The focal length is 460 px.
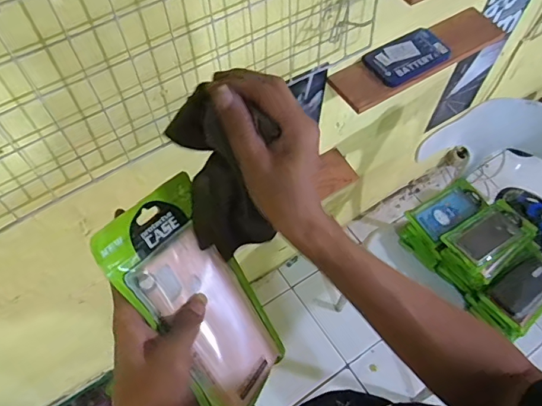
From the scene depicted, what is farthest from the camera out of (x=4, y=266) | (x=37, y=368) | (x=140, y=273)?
(x=37, y=368)

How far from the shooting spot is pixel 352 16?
31.72 inches

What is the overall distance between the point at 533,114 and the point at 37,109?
960 mm

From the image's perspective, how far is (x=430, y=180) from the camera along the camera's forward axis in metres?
1.772

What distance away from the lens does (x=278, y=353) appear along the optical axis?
0.447m

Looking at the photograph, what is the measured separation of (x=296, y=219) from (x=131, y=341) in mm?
147

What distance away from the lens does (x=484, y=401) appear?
0.367 m

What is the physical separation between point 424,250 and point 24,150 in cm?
85.3

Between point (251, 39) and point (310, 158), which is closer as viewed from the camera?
point (310, 158)

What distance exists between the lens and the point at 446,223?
1.104 meters

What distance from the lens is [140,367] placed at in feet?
1.047

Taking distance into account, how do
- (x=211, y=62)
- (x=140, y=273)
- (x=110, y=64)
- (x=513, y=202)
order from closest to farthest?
(x=140, y=273), (x=110, y=64), (x=211, y=62), (x=513, y=202)

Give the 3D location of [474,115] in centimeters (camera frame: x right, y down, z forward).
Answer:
(48.1, -20.6, 107.7)

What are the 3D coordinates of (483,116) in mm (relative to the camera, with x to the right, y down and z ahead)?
(496, -201, 1063)

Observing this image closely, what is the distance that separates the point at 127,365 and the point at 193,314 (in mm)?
63

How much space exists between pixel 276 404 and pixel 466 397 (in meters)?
1.064

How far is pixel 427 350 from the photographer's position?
0.377m

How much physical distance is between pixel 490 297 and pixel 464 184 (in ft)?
1.007

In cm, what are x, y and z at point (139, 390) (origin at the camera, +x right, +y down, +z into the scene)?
(-9.1, 12.9, 31.7)

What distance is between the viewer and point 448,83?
4.250ft

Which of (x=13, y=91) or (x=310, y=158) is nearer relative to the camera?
(x=310, y=158)

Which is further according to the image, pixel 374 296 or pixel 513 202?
pixel 513 202

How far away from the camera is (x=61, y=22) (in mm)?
513
